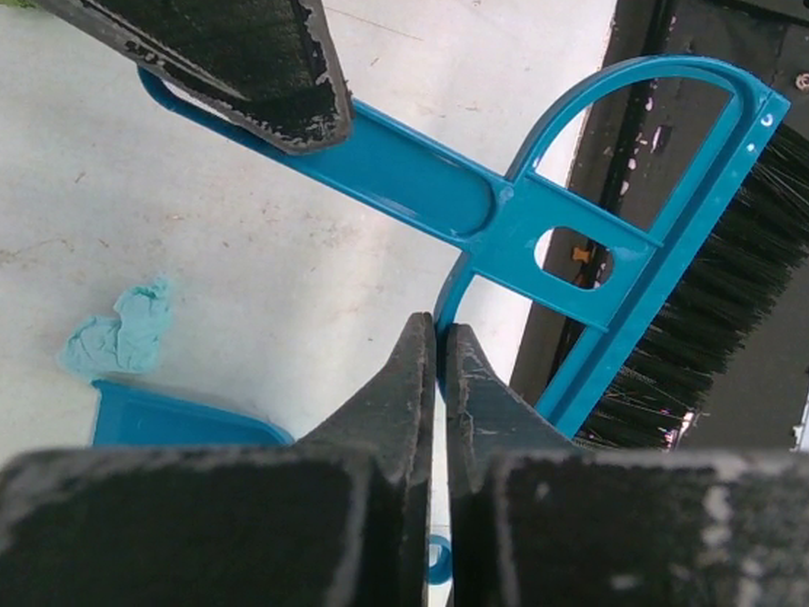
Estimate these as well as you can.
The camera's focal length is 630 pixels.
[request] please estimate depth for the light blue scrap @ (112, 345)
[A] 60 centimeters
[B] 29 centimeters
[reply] B
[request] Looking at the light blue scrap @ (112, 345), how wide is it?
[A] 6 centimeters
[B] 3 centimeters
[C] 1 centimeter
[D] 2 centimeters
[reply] B
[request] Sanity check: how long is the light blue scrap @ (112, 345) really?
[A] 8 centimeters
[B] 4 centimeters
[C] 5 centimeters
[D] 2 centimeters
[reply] C
